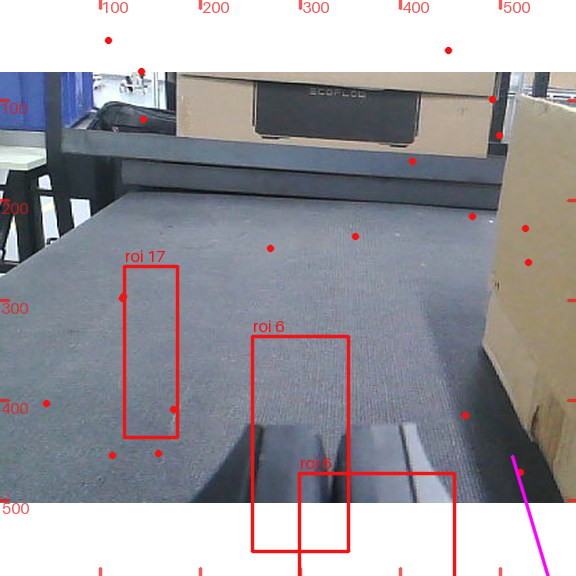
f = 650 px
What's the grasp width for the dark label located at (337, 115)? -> Looks like 0.085 m.
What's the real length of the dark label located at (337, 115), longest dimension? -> Looks like 0.275 m.
